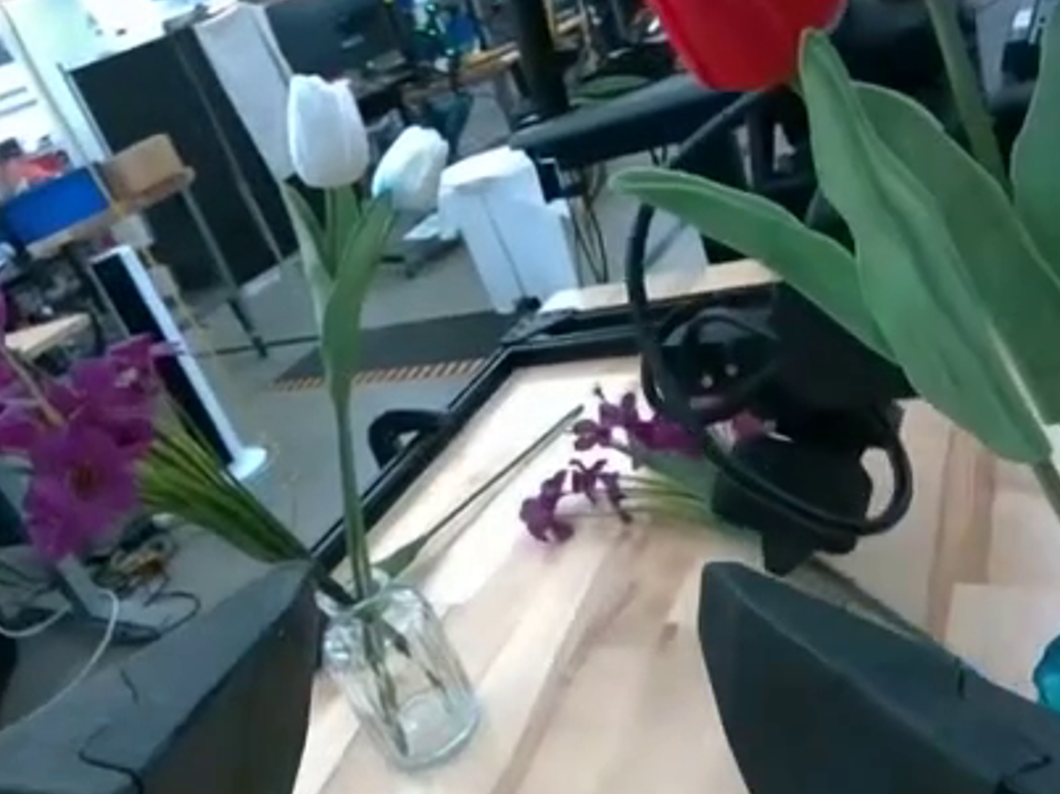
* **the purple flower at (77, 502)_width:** 0.035 metres.
